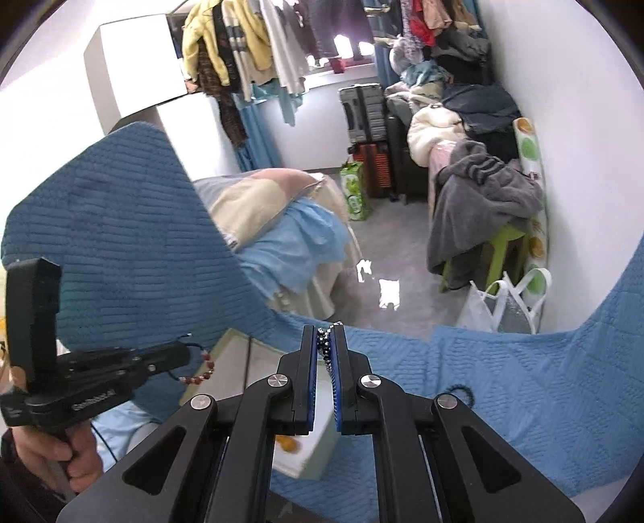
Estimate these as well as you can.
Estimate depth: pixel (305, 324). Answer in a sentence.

From where the picture was taken, pixel (305, 324) is about 0.539 metres away.

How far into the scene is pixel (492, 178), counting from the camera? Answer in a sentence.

The z-distance from the camera to pixel (492, 178) is 0.564 metres.

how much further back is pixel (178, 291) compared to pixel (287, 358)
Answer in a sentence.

Pixel (178, 291) sits deeper in the scene than pixel (287, 358), by 0.273 metres.

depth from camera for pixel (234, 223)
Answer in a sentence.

From where the picture was taken, pixel (234, 223) is about 0.532 metres away.

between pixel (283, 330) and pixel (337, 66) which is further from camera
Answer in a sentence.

Of pixel (283, 330) and pixel (337, 66), the one sitting further away is pixel (337, 66).

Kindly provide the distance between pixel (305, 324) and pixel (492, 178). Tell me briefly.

Straight-line distance, pixel (305, 324) to pixel (492, 178): 0.668 metres.

